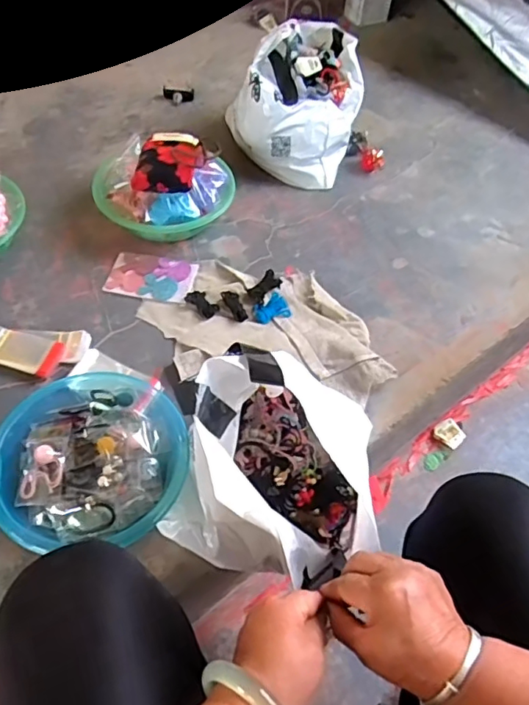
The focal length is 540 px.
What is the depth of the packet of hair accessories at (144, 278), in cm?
88.2
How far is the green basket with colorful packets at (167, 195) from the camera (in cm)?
92.4
